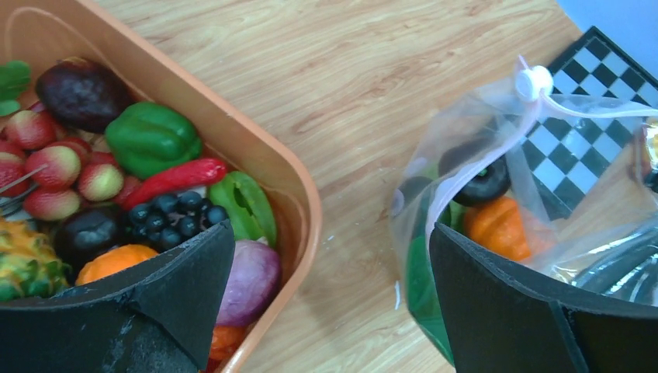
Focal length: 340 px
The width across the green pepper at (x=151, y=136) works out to 8.2 centimetres.
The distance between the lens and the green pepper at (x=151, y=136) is 31.9 centimetres.
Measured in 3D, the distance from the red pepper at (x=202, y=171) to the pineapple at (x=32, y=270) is 13.8 centimetres.
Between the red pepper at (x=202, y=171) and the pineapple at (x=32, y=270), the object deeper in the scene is the red pepper.
